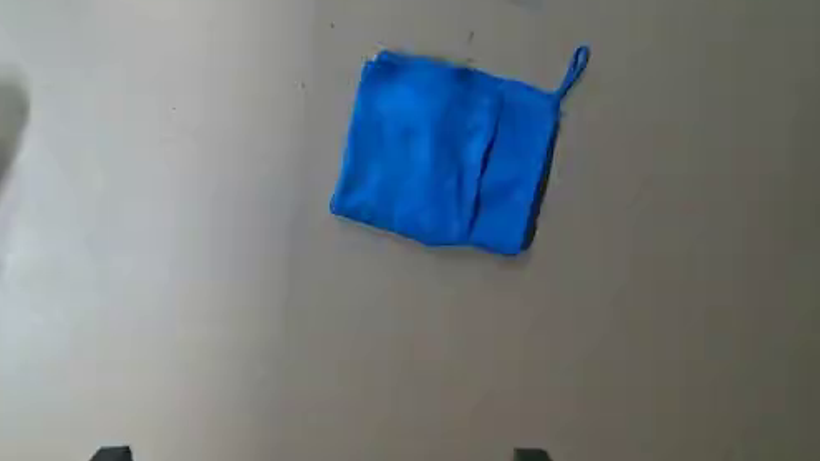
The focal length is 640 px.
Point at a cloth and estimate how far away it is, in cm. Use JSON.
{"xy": [448, 153], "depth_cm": 54.0}
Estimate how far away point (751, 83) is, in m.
0.53
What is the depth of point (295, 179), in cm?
56.2
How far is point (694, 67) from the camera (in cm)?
53.2
